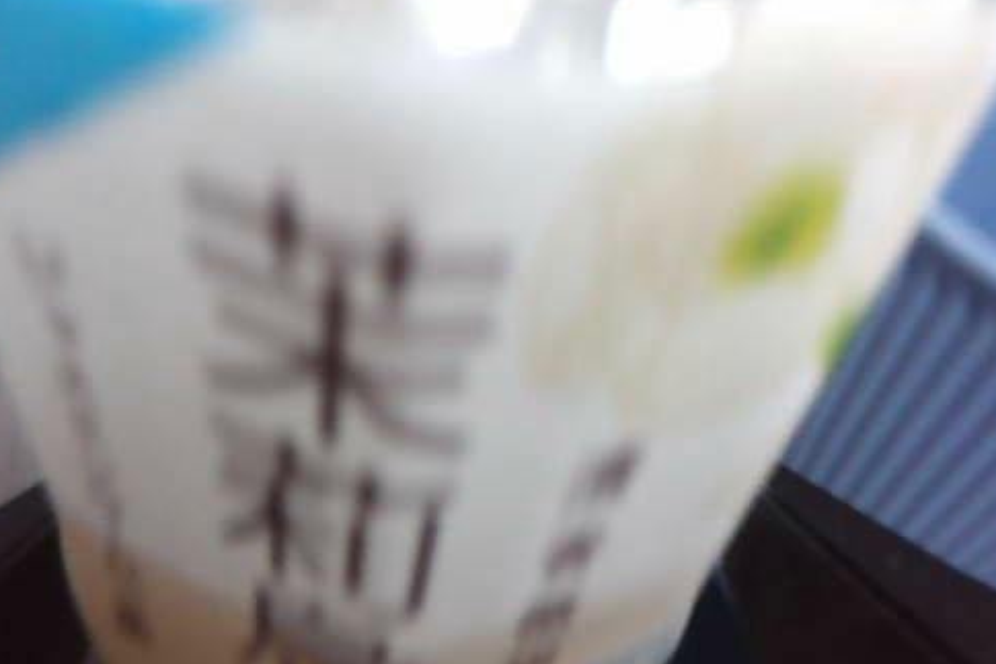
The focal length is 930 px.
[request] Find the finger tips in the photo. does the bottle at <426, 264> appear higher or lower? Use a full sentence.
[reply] In the photo, the bottle at <426, 264> appears higher than the finger tips.
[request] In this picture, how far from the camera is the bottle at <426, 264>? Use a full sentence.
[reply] In camera coordinates, the bottle at <426, 264> has a depth of 10.3 cm.
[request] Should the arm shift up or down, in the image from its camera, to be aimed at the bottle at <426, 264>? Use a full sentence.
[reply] Per the wrist feed, pointing the jaws at the bottle at <426, 264> needs a move up.
